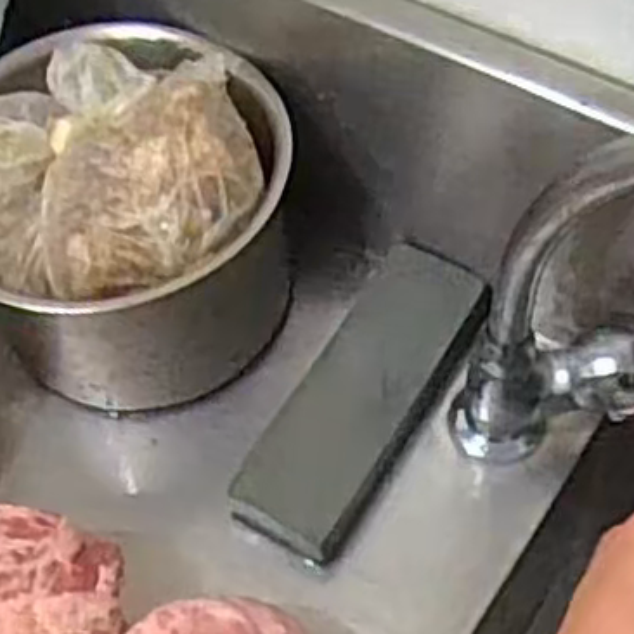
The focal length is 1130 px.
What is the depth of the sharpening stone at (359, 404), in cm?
50.8
